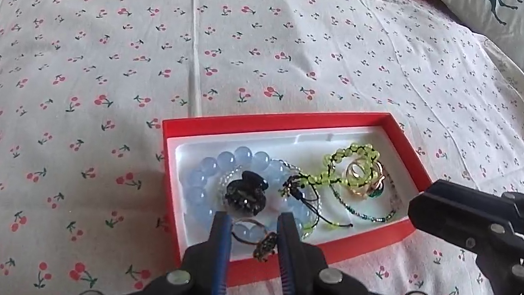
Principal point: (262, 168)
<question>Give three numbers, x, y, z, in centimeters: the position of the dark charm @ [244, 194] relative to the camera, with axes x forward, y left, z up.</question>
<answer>16.1, 0.4, -2.5</answer>
